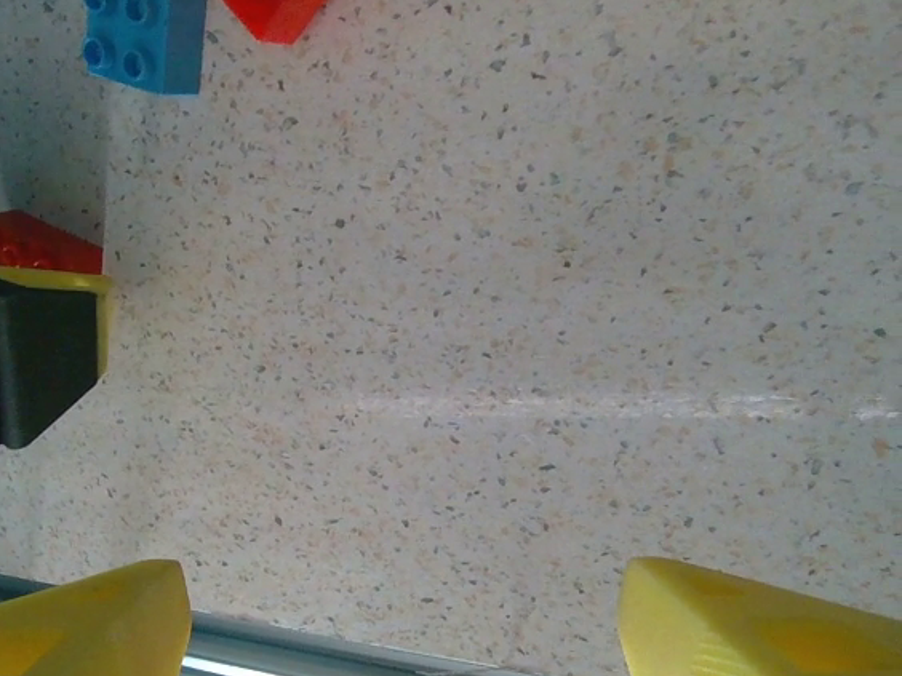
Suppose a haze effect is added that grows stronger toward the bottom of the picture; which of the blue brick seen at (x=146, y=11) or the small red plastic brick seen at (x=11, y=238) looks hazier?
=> the small red plastic brick
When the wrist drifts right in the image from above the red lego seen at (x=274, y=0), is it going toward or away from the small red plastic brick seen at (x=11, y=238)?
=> away from
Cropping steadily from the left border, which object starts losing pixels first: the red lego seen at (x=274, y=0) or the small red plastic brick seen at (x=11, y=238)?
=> the small red plastic brick
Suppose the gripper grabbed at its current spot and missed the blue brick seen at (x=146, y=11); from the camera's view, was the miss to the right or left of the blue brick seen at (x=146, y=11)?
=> right
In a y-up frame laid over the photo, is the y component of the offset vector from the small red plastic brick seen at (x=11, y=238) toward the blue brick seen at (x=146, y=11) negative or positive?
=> positive
